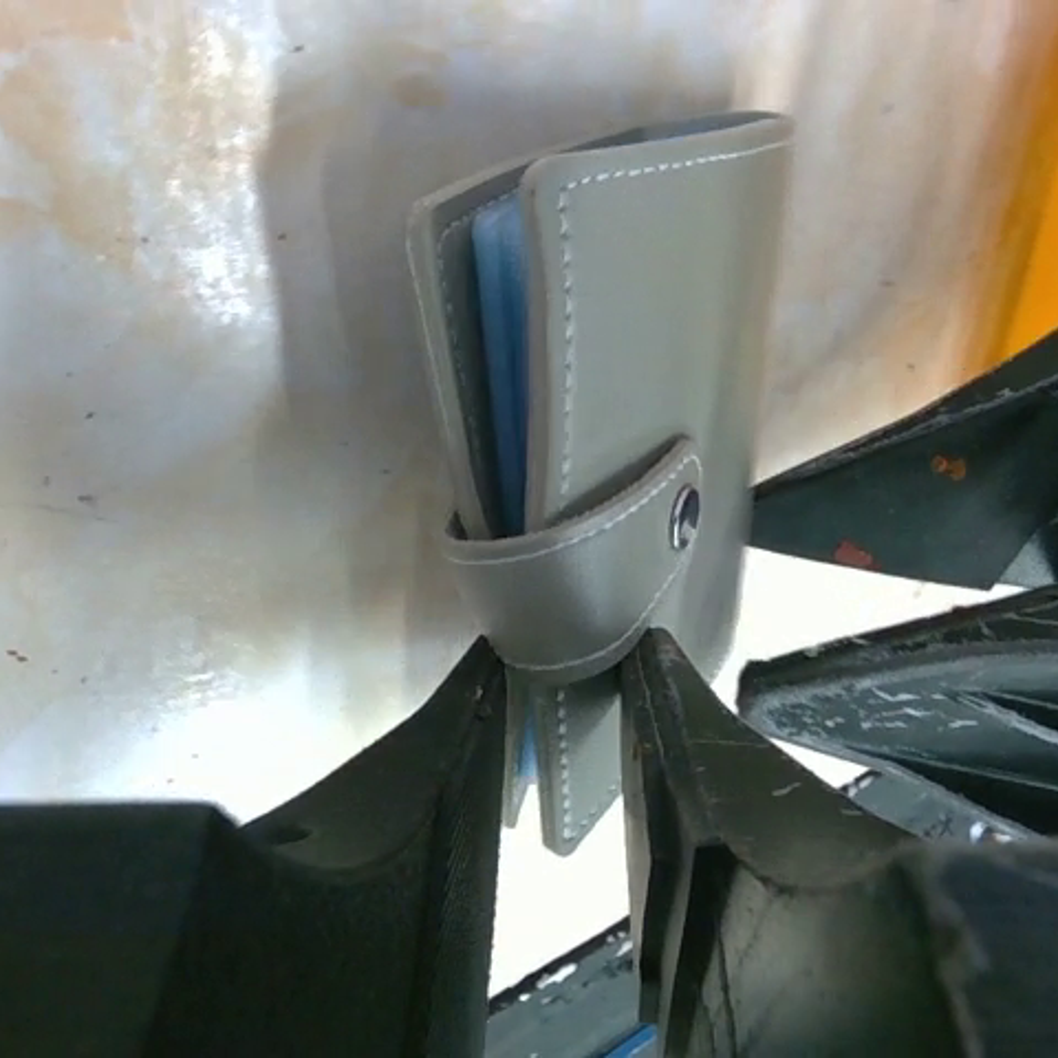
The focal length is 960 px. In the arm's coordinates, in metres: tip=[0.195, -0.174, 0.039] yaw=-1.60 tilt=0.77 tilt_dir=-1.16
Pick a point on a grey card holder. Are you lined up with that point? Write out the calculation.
Grey card holder: pixel (646, 203)
Where the gripper would land if lowered vertically: (575, 652)
Gap right in the picture ≈ 0.010 m
Gap up in the picture ≈ 0.067 m
Picture right, in the arm's axes = (cos(yaw), sin(yaw)) = (cos(-1.60), sin(-1.60)) = (-0.029, -1.000)
Picture up, in the arm's axes = (-sin(yaw), cos(yaw)) = (1.000, -0.029)
Move = gap right × picture right + gap up × picture up = 0.010 × (-0.029, -1.000) + 0.067 × (1.000, -0.029) = (0.067, -0.012) m
Target = tip + move = (0.195, -0.174) + (0.067, -0.012) = (0.262, -0.186) m
Distance to move = √(0.067² + (-0.012)²) = 0.068 m
Lined up (within 0.02 m)? 0.068 ≥ 0.02, so no
